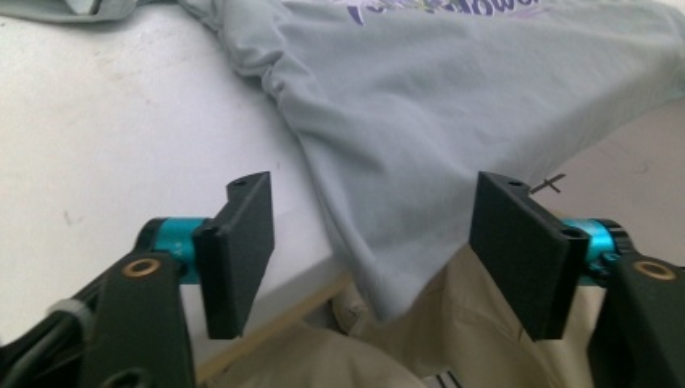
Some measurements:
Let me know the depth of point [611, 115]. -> Around 8.3 inches.
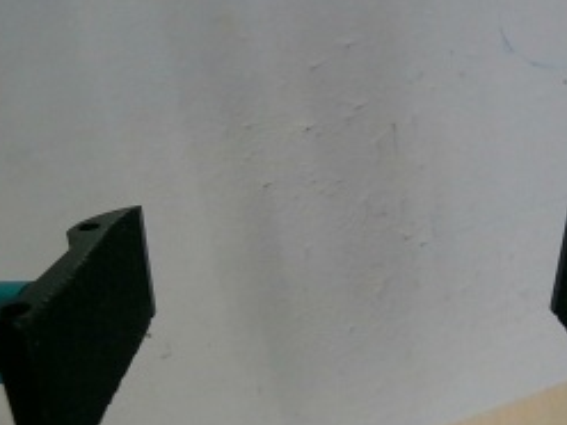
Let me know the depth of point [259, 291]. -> Around 10.0 inches.
